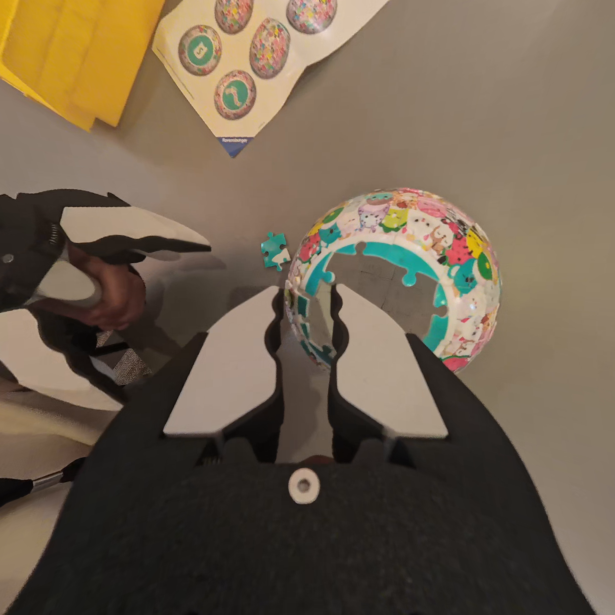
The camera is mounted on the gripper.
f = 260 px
Farther one, pixel (153,490) or pixel (352,207)?
I'd go with pixel (352,207).
How far is pixel (273,449) from where the picture was taken?
The depth is 0.280 m.
depth of pixel (178,90)
I'd estimate 0.270 m.
What's the depth to pixel (528,84)?
Estimated at 0.203 m.
Depth estimate for pixel (562,517), please.
About 0.223 m from the camera.
Can you tell how far pixel (463,193) is from the camera?
Roughly 0.220 m.
how far pixel (463,193) from pixel (178,90)
0.302 m
